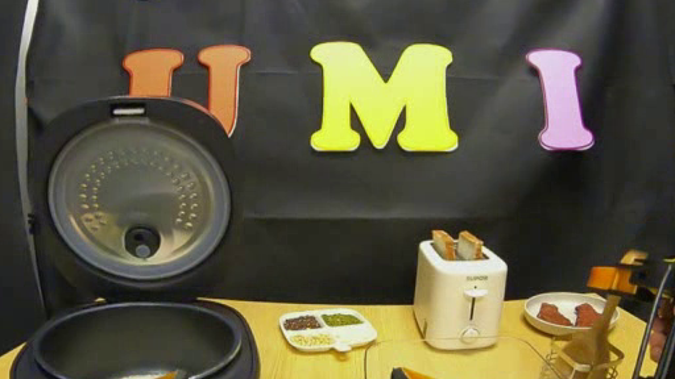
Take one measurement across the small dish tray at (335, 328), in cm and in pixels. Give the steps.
Physical size ≈ 15.3 cm
Opposite edges: (281, 330), (375, 330)
Size in the image = 375 - 281 = 94 px
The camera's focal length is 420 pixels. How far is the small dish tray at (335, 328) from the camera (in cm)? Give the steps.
Depth = focal length × physical size / size in the image = 420 × 15.3 / 94 = 68.4 cm
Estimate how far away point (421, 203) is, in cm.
88.7
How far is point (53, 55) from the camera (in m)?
0.871
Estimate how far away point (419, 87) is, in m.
0.874
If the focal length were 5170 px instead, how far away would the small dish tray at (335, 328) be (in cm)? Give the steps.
Depth = focal length × physical size / size in the image = 5170 × 15.3 / 94 = 841.5 cm
